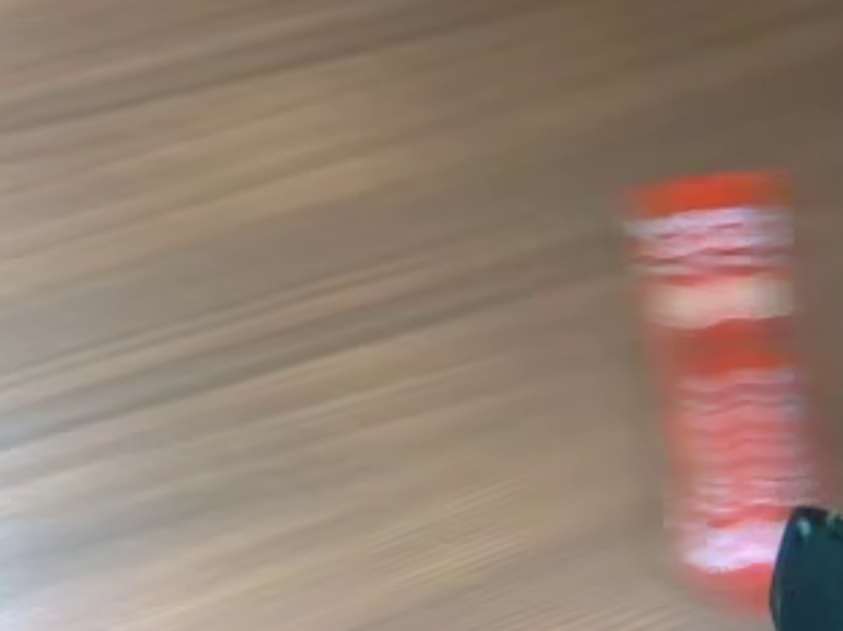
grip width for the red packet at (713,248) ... 5.0 cm.
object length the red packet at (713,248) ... 15.1 cm.
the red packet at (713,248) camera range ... 32.7 cm.
